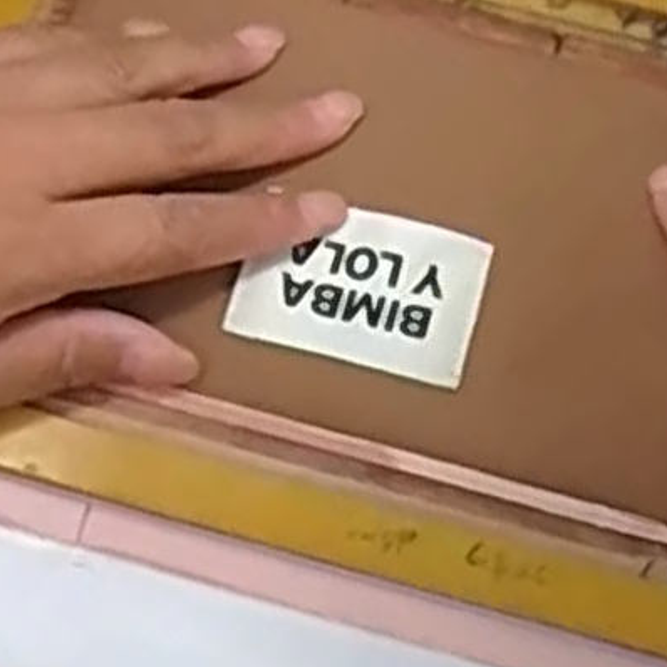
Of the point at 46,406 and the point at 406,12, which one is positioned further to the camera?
the point at 406,12

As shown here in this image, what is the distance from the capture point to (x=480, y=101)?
1.097 ft

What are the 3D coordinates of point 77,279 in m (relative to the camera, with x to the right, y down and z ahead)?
(-0.055, -0.012, 0.283)

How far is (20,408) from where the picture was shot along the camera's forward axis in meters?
0.301

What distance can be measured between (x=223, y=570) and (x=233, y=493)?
0.018m

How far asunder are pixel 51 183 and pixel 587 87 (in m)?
0.139

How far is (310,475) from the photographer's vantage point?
0.985 ft

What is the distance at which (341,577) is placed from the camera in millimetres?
293

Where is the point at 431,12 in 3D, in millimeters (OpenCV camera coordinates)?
(26, -84, 339)

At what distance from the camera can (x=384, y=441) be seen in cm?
30.4

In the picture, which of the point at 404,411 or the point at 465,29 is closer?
the point at 404,411

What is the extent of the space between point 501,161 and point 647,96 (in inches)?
1.63

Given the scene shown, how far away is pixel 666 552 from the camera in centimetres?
29.4

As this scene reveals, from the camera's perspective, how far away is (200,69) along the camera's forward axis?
31.8 centimetres

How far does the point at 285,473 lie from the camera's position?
301 millimetres

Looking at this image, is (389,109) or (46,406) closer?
(46,406)

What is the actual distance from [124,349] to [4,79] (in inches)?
2.61

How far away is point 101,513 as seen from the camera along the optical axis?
11.88 inches

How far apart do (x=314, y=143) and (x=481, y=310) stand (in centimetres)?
5.8

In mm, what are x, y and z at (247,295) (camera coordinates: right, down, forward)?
(-21, -9, 315)

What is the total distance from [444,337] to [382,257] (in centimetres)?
2.5
